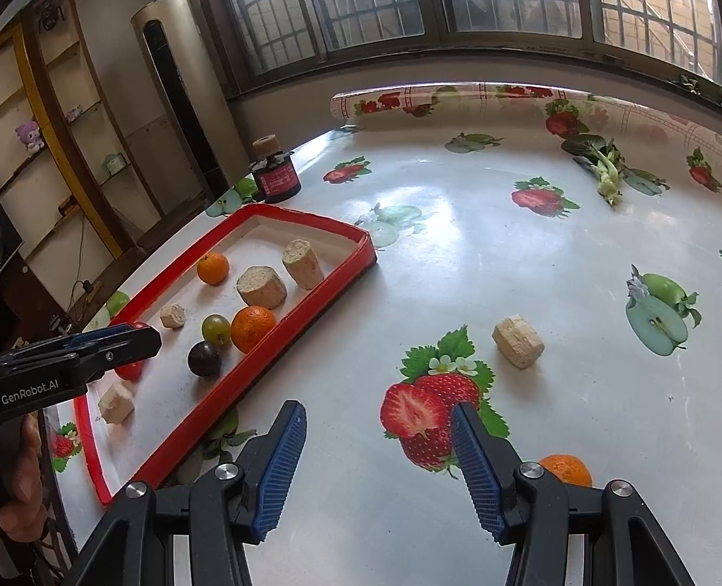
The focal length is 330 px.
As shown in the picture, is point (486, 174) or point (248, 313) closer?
point (248, 313)

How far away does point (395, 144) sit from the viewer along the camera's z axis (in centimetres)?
49.2

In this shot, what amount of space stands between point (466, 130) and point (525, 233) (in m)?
0.314

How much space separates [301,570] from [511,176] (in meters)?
0.422

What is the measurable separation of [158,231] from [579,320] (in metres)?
1.730

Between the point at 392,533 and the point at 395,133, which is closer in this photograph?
the point at 392,533

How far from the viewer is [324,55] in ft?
4.543

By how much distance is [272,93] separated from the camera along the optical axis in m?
1.594

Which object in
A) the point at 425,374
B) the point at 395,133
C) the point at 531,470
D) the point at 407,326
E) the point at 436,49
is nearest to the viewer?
the point at 531,470

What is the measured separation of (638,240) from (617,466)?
0.222m

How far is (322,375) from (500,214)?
0.734 ft

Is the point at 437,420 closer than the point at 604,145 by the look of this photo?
Yes

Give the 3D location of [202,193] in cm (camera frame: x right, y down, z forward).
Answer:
(-106.3, -68.5, 193.6)

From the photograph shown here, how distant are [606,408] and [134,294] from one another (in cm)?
49.4

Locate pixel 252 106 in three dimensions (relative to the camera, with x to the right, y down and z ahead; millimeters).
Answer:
(-685, -1182, 1729)

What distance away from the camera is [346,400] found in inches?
7.58

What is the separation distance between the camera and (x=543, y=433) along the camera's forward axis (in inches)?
5.71

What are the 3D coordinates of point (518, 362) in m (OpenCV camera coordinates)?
(0.092, 0.039, 0.171)

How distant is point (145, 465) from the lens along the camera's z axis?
0.502 ft

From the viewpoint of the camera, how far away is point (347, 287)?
0.266 m

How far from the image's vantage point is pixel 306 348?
23.1 centimetres

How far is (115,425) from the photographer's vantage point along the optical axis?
216mm

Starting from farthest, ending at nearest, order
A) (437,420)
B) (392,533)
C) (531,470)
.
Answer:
(437,420), (392,533), (531,470)
